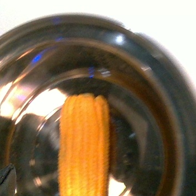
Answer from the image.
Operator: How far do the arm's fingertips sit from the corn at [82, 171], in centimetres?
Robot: Approx. 13cm.
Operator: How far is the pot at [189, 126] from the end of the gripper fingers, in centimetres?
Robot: Approx. 9cm.
